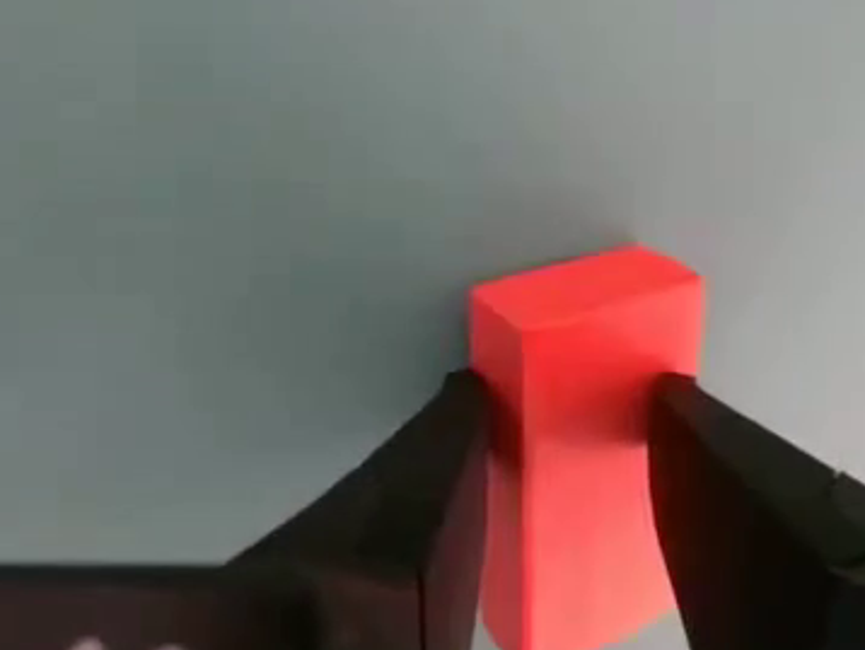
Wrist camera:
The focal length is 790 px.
Tell me the sideways offset of the red block at [578, 445] relative to the end effector.
Answer: 1 mm right
